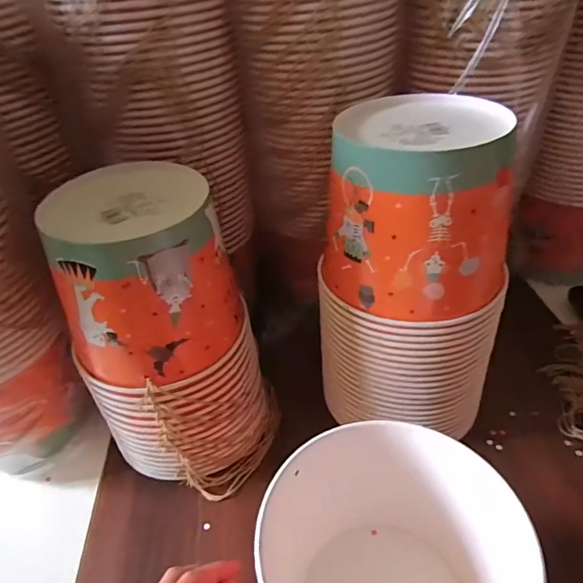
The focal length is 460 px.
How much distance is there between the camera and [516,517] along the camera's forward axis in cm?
28.6

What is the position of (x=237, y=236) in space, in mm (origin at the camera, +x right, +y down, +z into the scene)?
(-68, -69, 580)

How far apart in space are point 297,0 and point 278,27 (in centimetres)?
3.6

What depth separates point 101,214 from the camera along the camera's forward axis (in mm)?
370

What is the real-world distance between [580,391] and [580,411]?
28 millimetres

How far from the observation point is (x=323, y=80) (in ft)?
1.519

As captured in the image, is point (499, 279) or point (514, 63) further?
point (514, 63)

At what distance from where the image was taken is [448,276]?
34.5cm

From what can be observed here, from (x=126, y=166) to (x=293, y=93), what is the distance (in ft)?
0.592

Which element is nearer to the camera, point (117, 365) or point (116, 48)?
point (117, 365)

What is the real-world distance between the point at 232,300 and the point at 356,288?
0.118 metres

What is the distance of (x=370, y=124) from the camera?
37.2 centimetres

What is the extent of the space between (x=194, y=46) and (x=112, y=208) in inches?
7.28

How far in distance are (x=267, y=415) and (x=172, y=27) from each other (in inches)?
15.41

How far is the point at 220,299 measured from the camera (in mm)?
407

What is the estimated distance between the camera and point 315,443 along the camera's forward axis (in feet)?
1.091

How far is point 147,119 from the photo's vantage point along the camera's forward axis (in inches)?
18.10

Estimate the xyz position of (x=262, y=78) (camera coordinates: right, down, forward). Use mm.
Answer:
(-29, -213, 464)

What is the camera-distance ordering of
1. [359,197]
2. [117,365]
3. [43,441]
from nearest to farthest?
[359,197], [117,365], [43,441]

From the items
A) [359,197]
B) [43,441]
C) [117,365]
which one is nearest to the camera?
[359,197]

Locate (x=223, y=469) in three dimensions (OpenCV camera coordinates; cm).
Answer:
(-6.8, 17.8, 46.4)

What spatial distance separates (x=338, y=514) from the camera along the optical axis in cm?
35.5

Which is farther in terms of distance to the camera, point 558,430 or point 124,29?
point 558,430
